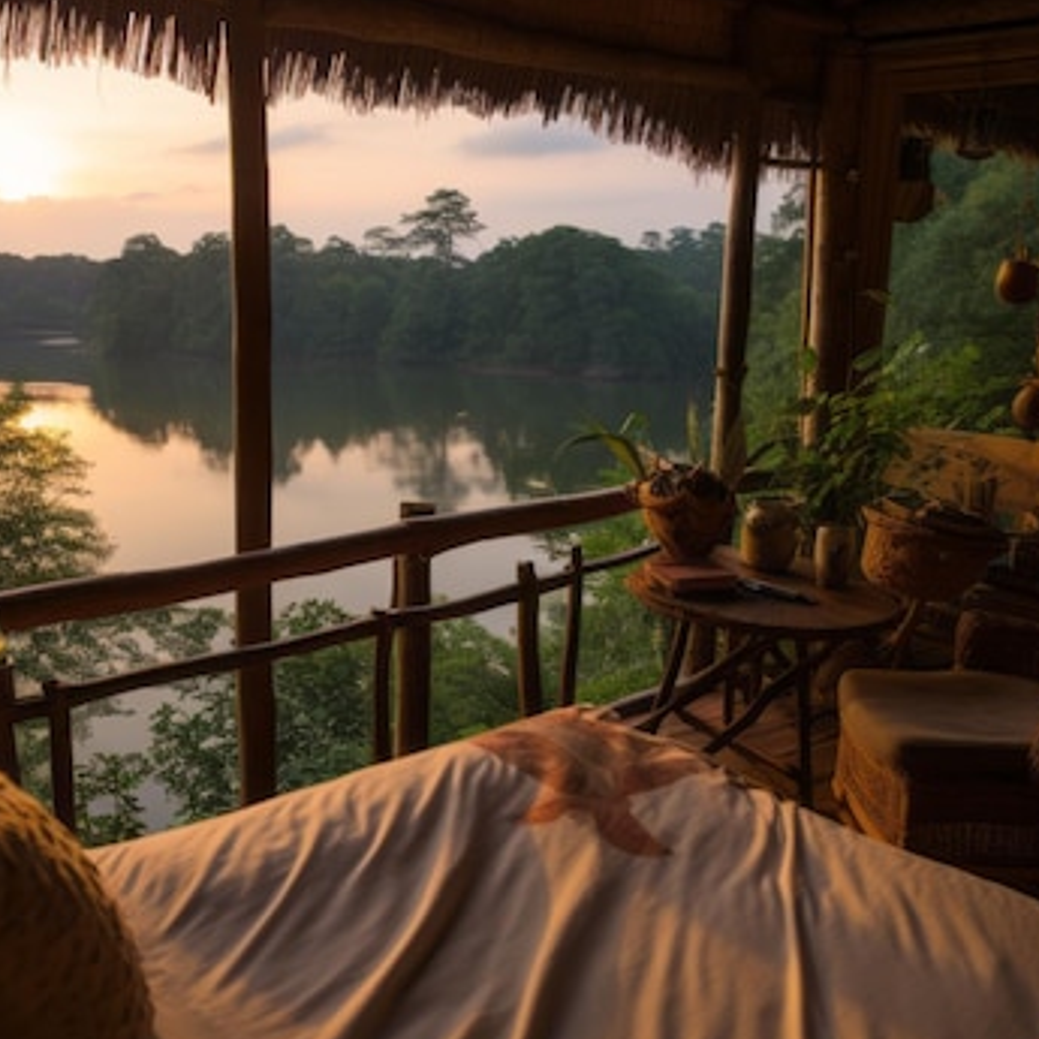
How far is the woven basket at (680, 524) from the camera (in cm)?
336.5
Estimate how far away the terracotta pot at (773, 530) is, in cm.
334.8
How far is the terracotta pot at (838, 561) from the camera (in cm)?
324.0
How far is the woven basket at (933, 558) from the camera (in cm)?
315.2
